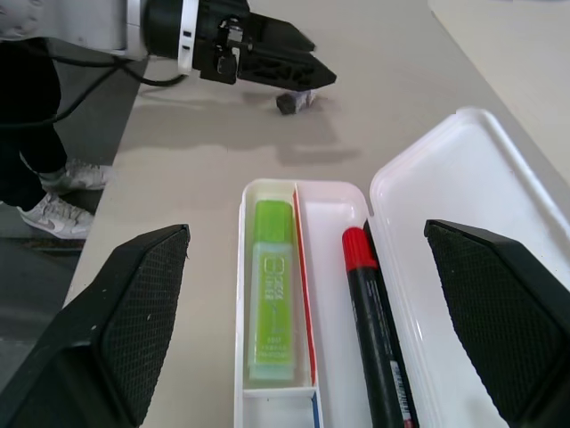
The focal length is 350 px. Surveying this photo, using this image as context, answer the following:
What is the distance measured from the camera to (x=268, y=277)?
203 mm

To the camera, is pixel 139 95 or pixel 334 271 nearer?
pixel 334 271

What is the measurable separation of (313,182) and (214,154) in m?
0.086

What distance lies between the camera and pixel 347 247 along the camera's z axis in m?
0.228

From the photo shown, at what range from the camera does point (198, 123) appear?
304 mm

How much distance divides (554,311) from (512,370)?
16 mm

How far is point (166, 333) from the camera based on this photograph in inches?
3.24

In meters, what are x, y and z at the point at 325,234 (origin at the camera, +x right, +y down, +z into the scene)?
(0.031, 0.015, 0.246)

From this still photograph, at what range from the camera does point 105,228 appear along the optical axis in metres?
0.234

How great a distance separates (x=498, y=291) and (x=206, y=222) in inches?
7.81

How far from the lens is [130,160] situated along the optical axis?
0.270 meters

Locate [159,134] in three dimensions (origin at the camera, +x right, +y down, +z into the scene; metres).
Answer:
(-0.100, -0.065, 0.291)

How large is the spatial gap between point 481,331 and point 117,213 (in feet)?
0.749

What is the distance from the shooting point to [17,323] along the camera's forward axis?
0.361 meters

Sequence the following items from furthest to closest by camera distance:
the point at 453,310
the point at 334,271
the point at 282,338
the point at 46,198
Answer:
the point at 46,198 > the point at 334,271 > the point at 282,338 > the point at 453,310

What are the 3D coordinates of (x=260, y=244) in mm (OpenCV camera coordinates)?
(-12, 19, 217)

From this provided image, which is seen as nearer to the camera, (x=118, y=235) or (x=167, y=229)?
(x=167, y=229)

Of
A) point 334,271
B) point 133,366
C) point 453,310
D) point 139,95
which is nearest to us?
point 133,366

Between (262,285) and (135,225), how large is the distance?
10.0 centimetres

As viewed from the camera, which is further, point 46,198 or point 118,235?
point 46,198

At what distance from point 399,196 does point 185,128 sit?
0.598 feet

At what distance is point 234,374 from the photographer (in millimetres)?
177

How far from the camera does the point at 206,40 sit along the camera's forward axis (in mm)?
247
